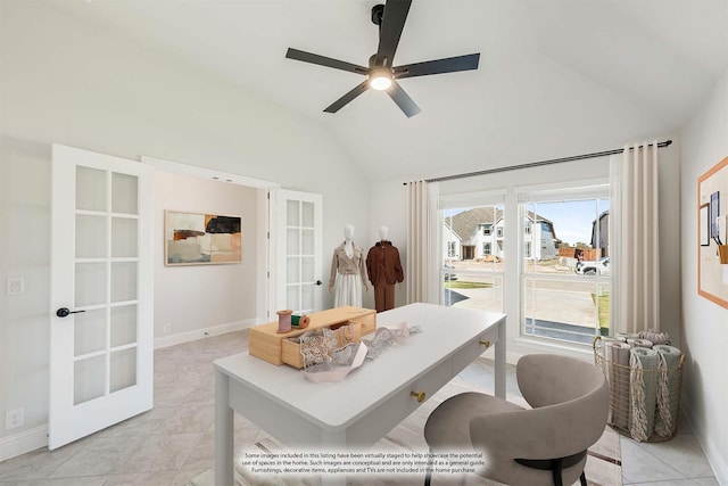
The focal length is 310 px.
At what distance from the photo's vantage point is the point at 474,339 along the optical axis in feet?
5.24

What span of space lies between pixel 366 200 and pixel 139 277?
3.02m

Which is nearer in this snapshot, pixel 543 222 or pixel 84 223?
pixel 84 223

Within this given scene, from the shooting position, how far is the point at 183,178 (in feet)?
13.5

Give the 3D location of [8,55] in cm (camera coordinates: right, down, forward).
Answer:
(-221, -117, 190)

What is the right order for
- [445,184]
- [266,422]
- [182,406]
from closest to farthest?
1. [266,422]
2. [182,406]
3. [445,184]

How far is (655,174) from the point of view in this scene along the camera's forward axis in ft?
8.19

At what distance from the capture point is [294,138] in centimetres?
363

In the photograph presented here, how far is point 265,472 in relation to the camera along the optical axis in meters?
1.76

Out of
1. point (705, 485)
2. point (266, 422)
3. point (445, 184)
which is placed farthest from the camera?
point (445, 184)

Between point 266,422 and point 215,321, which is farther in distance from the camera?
point 215,321

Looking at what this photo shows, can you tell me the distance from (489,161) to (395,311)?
7.62 ft

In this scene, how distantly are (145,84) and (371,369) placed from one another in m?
2.86

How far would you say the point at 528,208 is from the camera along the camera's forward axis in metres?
3.36

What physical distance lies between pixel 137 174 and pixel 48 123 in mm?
553

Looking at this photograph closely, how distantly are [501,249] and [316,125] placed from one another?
2739mm

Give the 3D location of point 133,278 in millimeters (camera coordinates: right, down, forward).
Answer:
(-1805, 276, 2393)

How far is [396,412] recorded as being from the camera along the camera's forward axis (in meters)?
1.07

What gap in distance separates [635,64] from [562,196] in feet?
4.41

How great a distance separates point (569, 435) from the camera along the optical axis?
1005 mm

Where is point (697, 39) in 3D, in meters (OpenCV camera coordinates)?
(1.69, -1.03, 1.55)

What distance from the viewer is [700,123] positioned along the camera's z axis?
79.7 inches

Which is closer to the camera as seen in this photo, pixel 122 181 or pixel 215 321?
pixel 122 181
